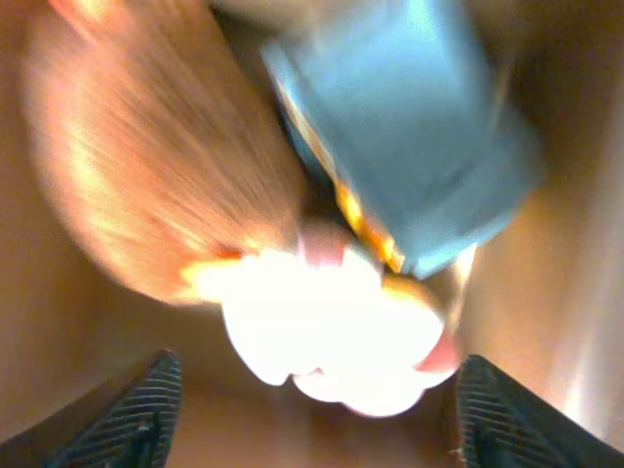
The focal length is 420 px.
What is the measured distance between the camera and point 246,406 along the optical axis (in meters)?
0.227

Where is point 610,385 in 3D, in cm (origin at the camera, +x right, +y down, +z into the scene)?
(15.3, 7.8, 21.3)

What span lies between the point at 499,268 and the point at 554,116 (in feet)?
0.251

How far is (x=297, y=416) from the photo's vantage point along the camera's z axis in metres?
0.227

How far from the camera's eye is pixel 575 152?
19.9 centimetres

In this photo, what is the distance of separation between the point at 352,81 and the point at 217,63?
0.048 meters

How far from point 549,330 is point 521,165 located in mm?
125

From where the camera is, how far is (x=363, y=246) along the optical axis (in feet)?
0.496

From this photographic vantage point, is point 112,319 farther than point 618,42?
Yes

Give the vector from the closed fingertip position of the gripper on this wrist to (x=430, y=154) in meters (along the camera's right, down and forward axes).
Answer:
(0.035, -0.058, 0.029)

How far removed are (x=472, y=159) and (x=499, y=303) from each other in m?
0.115

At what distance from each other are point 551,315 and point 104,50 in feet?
0.734

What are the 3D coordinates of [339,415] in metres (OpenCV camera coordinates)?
(0.015, 0.097, 0.225)

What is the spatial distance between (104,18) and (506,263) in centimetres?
19.6

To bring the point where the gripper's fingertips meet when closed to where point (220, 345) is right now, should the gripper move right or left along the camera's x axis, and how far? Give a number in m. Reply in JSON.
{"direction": "left", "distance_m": 0.048}

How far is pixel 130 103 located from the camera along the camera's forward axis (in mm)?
128

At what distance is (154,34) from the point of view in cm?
12.8

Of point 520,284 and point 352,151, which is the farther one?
point 520,284

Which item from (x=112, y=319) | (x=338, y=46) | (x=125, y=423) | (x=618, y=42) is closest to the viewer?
(x=125, y=423)

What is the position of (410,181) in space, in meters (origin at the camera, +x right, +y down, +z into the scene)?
(0.030, -0.016, 0.127)

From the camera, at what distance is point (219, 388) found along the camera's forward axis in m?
0.226

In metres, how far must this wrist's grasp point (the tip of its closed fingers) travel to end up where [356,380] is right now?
0.070

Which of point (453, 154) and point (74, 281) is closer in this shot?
point (453, 154)

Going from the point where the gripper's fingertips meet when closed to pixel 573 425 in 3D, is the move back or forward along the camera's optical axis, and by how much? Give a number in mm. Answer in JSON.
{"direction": "back", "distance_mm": 33}

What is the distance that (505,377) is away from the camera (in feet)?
0.256

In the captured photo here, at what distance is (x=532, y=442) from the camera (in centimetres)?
6.0

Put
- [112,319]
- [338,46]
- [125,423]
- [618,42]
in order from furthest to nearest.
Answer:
1. [112,319]
2. [618,42]
3. [338,46]
4. [125,423]
